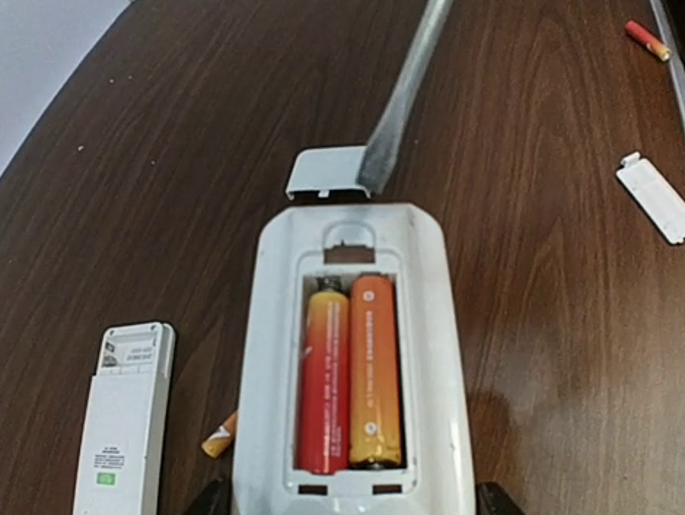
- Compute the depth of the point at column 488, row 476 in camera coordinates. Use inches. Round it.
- Close to 8 inches.
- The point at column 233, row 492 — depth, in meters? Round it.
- The point at column 233, row 492 sits about 0.09 meters away.
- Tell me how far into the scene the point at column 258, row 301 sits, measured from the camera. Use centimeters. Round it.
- Somewhere near 11 centimeters.
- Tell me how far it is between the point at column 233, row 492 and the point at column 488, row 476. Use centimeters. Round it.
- Best guess: 15 centimeters.
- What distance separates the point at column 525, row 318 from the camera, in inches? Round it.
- The depth is 9 inches.
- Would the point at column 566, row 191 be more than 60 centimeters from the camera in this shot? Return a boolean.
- False
